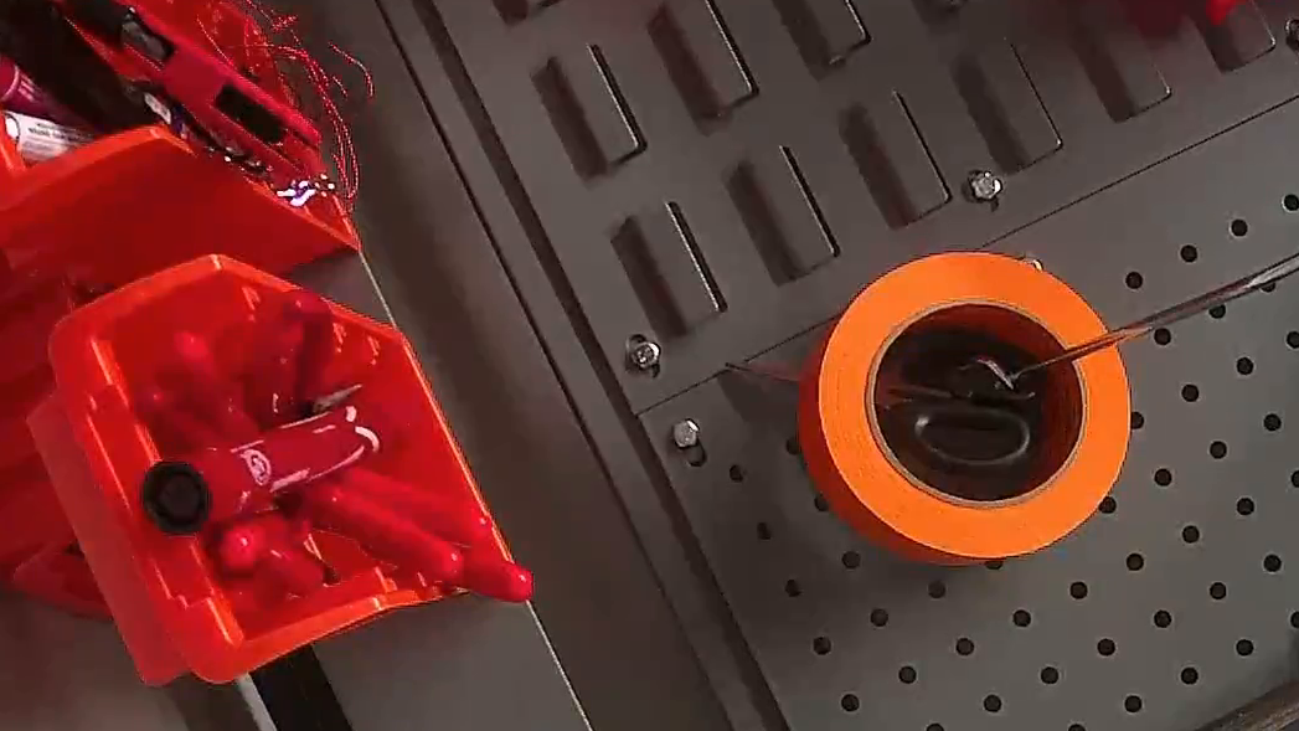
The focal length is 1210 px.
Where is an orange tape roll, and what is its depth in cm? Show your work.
Position in the image: (950, 468)
Edge pixels: (799, 408), (1128, 408)
Apparent span = 1128 - 799 = 329 px
Real span ≈ 12.3 cm
Depth = focal length * real span / apparent span = 1210 * 12.3 / 329 = 45.2 cm
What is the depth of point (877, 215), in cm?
48.2
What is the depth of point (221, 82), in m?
0.321
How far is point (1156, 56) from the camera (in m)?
0.480
